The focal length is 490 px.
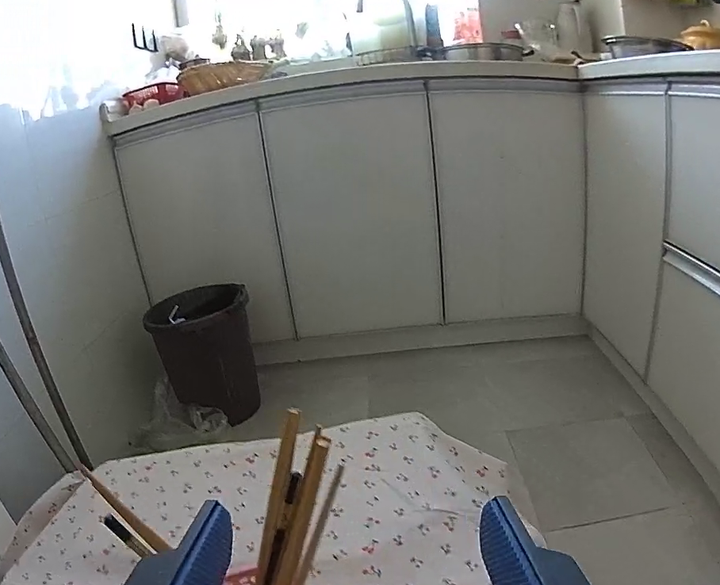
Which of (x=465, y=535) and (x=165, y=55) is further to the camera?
(x=165, y=55)

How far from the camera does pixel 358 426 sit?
619 mm

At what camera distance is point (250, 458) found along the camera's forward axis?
0.58 metres

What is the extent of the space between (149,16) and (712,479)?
6.541 feet

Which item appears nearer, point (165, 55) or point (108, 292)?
point (108, 292)

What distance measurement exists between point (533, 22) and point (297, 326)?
1240mm

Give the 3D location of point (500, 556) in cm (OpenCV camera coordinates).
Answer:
(3.3, 5.9, 9.7)

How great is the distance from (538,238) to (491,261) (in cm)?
14.3

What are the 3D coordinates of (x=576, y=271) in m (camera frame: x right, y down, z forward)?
(0.586, -0.076, 1.247)

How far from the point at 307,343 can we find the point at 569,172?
840 mm

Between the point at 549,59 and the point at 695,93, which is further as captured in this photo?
the point at 549,59

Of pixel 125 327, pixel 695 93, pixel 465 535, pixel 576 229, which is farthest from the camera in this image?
pixel 576 229

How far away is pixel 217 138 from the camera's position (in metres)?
1.13

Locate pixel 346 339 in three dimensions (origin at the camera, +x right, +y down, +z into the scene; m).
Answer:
(-0.038, 0.129, 1.335)

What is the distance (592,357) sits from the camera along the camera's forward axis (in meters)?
1.23

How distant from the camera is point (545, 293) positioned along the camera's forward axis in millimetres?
1275

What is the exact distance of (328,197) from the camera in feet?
3.90

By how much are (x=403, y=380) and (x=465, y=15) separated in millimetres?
1277

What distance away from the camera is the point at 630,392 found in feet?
3.44

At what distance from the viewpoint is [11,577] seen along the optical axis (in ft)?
1.31

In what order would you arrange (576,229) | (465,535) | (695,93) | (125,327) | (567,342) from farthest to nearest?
1. (567,342)
2. (576,229)
3. (125,327)
4. (695,93)
5. (465,535)

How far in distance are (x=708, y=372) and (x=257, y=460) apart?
0.76 metres

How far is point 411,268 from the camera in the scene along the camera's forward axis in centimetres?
125.2
